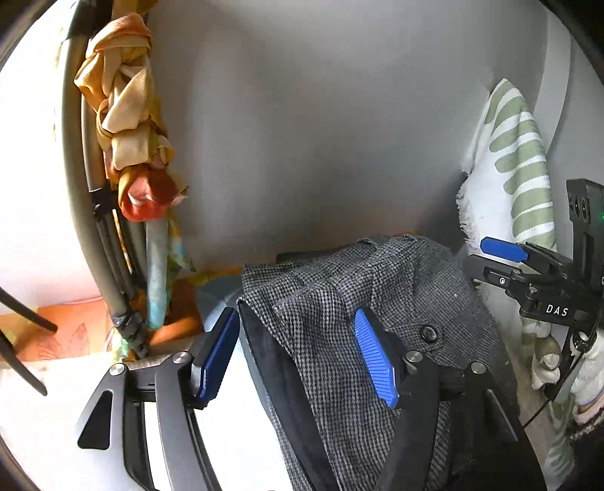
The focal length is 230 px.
Input: Estimate the distance that separates the dark button at pixel 429,332 and the wall at pixel 321,132. Give it in centimetres. Number only.
Output: 20.7
Input: Kindly provide the distance between pixel 253,176 and pixel 373,219. Give it in centimetres. Number only.
Output: 21.3
Input: If I drew a straight line from pixel 259,139 to pixel 355,435, how long would it be, in centimetres? Number only.
Output: 23.6
Input: Could you estimate how far pixel 373,219 is from the camera, in centimetres? Number only.
Output: 35.2
Input: What's farther from the viewpoint: the dark button at pixel 429,332 or the wall at pixel 321,132?
Output: wall
Input: depth of pixel 259,139
Give it in centimetres. Number only.
Output: 18.9
Input: I'd like to know which is nearer the camera: pixel 253,176 or pixel 218,353.
Output: pixel 218,353
Input: Depth comparison between pixel 355,435 and pixel 215,411: which is farther?
Output: pixel 215,411
